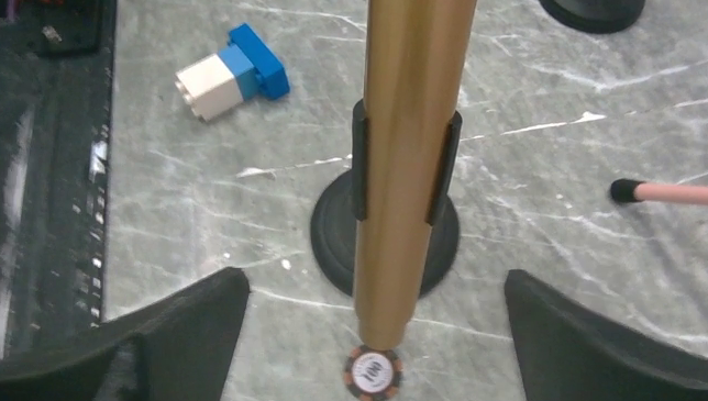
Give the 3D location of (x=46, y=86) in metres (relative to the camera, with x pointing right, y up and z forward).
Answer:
(-0.273, 0.101, 0.448)

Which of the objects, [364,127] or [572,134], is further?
[572,134]

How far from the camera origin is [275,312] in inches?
13.73

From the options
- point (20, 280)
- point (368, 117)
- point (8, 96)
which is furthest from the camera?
point (8, 96)

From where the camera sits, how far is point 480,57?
17.83 inches

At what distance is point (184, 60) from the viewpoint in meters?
0.462

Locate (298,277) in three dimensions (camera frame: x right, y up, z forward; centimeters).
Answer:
(-4.1, -5.8, 36.0)

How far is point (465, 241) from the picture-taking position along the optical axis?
0.367 m

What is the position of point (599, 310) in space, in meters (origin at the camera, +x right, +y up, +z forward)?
(0.183, -0.082, 0.338)

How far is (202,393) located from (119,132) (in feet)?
1.196

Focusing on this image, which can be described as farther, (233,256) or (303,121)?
(303,121)

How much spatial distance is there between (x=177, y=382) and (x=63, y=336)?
297 millimetres

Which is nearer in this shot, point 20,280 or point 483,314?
point 483,314

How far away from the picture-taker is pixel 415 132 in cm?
16.6

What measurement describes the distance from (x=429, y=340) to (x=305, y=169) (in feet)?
0.561

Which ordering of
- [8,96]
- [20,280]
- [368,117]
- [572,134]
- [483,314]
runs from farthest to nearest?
[8,96] > [572,134] > [20,280] > [483,314] > [368,117]

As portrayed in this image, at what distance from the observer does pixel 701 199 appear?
0.995 ft

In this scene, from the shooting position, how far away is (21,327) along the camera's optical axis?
34.8 cm

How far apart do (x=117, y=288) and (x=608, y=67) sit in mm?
467

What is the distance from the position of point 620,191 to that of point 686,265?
0.076 metres

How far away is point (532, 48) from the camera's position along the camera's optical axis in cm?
45.6

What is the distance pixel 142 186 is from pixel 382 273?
0.269 m

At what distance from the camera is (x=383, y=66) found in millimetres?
157
